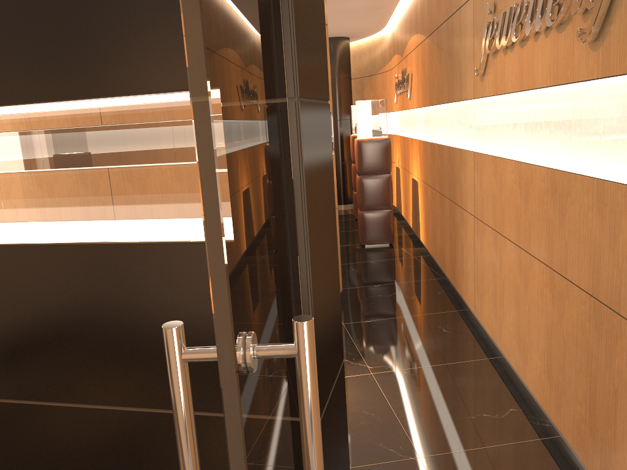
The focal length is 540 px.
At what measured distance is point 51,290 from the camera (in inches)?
64.0

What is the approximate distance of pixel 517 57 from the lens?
3.15m

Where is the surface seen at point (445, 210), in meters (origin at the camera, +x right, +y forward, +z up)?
(1.34, 5.53, 0.25)

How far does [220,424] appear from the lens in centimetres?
159

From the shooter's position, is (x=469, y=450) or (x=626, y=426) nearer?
(x=626, y=426)

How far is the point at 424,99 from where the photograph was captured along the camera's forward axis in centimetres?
648

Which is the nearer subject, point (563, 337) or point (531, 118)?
point (563, 337)

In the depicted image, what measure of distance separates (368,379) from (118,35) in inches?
115

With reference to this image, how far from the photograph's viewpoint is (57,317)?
164 centimetres

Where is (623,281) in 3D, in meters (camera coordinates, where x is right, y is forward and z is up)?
(1.20, 2.10, -0.18)

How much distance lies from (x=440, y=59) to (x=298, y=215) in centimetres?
450

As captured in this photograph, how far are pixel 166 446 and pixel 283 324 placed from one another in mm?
901

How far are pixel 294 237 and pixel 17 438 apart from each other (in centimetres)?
122

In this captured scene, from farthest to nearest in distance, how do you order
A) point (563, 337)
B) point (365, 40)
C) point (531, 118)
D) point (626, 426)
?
point (365, 40)
point (531, 118)
point (563, 337)
point (626, 426)

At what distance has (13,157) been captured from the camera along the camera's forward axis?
61.6 inches

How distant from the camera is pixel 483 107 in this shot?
394 centimetres

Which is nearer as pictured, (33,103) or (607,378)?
(33,103)

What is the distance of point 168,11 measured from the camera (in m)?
1.37

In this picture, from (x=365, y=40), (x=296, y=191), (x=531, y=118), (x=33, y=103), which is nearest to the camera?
(x=296, y=191)

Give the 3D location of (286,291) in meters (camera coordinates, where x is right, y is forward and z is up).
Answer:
(-0.05, 1.09, -0.11)

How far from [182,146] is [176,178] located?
88 mm

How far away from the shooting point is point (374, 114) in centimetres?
724

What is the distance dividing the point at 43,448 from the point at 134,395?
0.41 m
